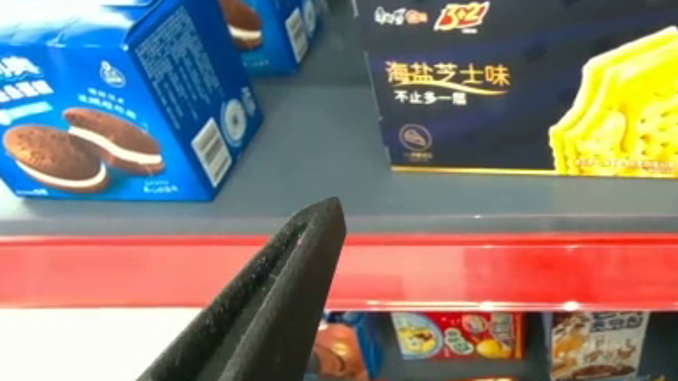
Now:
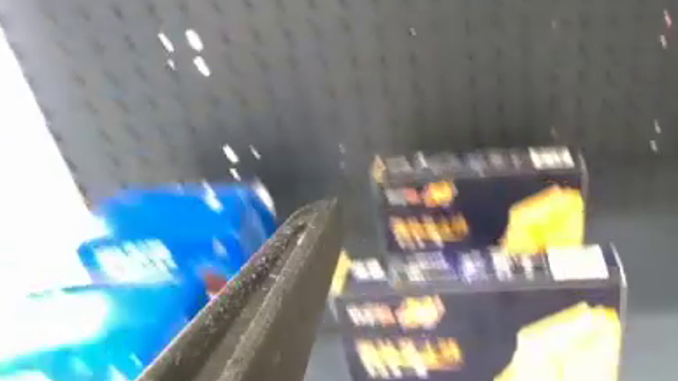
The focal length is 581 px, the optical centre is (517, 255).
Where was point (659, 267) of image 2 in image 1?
out of view
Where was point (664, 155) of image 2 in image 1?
out of view
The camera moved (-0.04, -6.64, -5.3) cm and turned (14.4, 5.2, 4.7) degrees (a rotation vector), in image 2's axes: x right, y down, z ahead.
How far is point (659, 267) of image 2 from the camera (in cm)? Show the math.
In image 1: out of view, so can't triangulate
Depth by eye ≈ 49.9 cm
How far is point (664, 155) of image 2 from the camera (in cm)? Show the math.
In image 1: out of view, so can't triangulate
Depth by eye ≈ 56.6 cm
